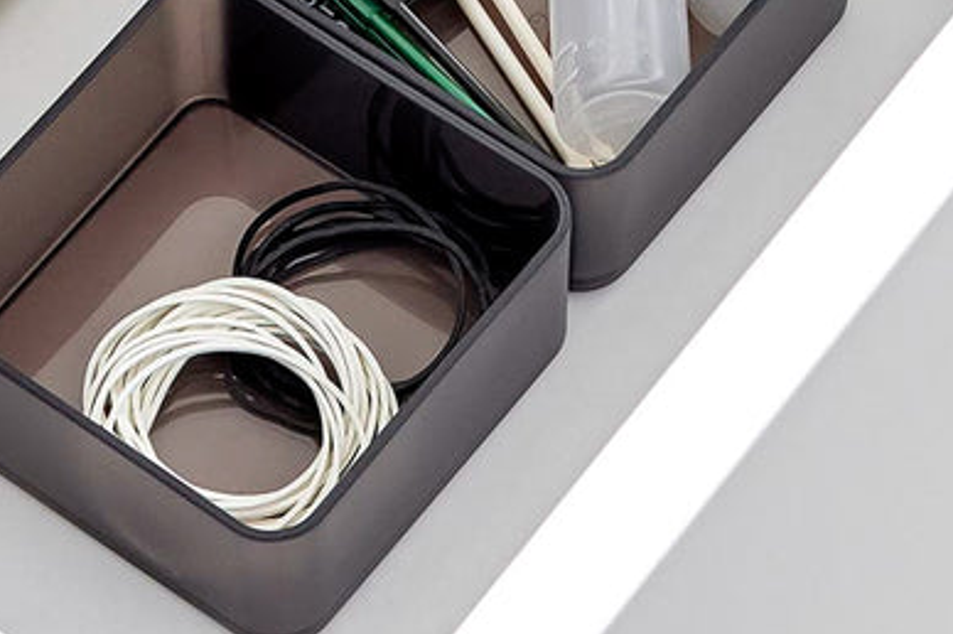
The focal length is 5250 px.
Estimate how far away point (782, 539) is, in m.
0.925
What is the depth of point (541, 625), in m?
0.885
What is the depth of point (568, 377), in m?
1.107
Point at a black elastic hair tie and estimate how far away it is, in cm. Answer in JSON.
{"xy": [335, 242], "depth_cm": 113.2}
